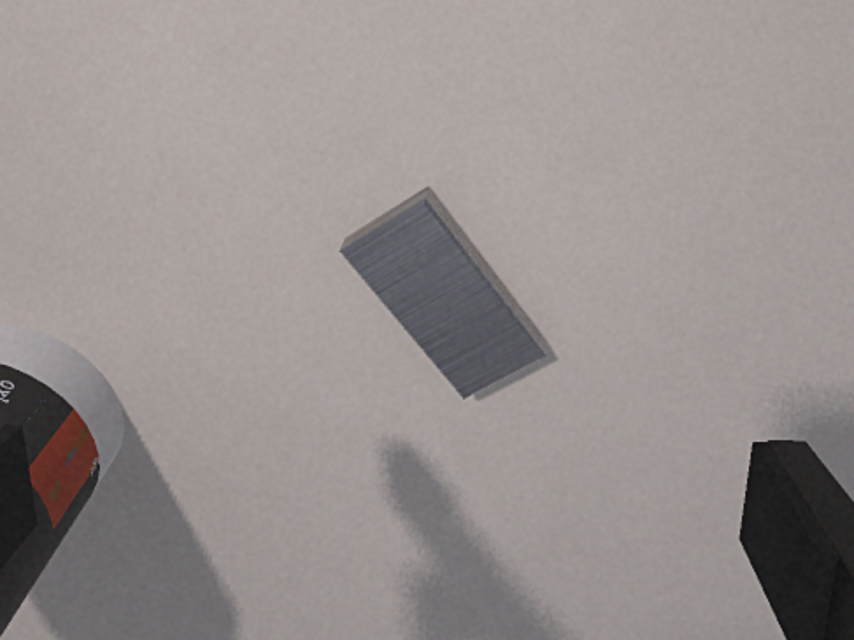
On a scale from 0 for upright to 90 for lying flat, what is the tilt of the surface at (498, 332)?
90 degrees
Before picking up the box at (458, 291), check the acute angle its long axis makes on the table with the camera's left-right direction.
54 degrees
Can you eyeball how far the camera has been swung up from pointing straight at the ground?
33 degrees
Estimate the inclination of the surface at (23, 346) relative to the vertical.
0 degrees
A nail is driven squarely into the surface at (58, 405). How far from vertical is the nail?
89 degrees
